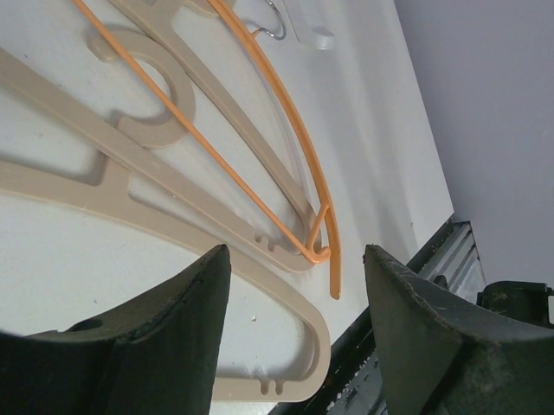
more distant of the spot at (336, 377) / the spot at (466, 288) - the spot at (466, 288)
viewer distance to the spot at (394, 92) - 22.2 inches
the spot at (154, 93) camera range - 10.3 inches
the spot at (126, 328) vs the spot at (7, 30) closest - the spot at (126, 328)
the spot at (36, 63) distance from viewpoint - 8.4 inches
